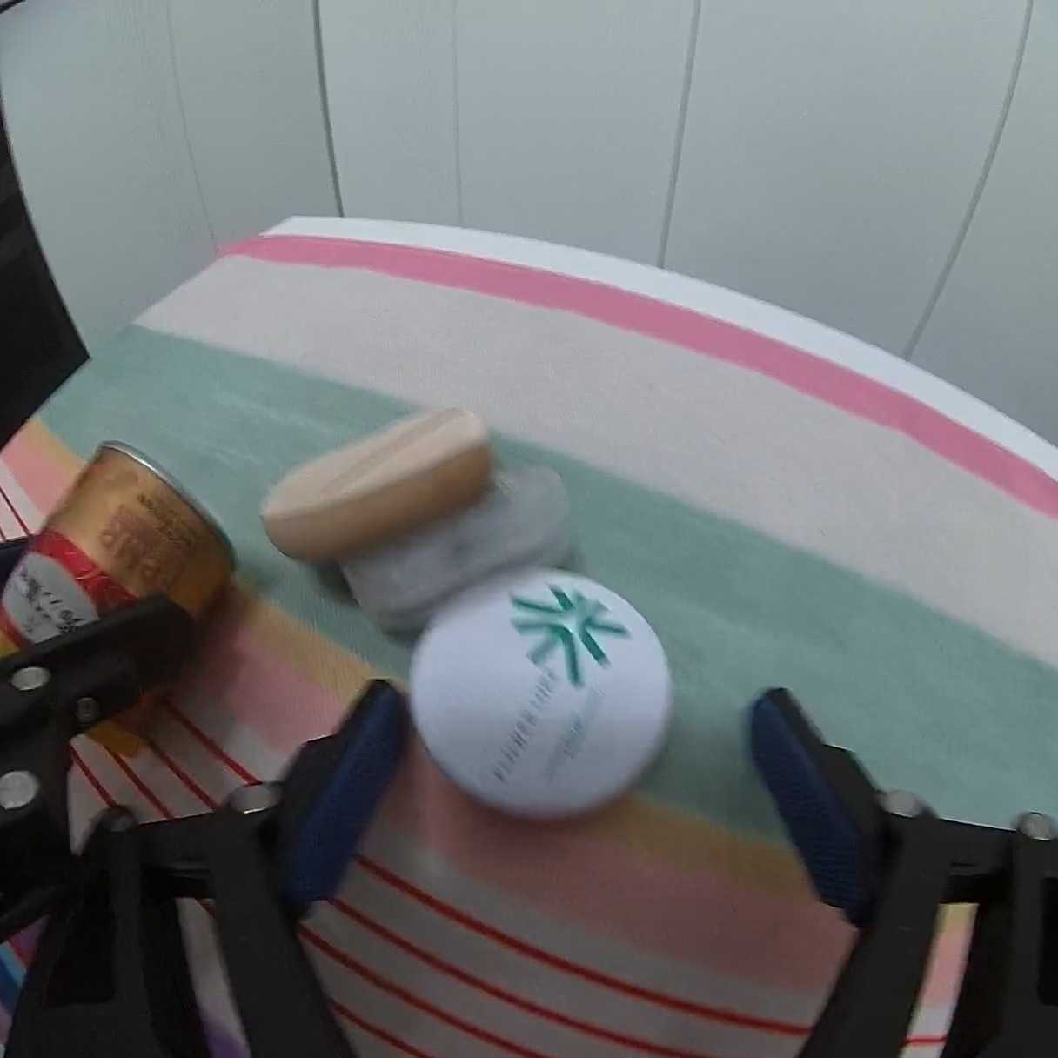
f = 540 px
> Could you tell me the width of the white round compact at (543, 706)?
5.5 centimetres
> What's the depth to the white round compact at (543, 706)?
10.7 centimetres
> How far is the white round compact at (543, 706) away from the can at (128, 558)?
9.8 centimetres
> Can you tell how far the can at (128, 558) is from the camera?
8.8 centimetres
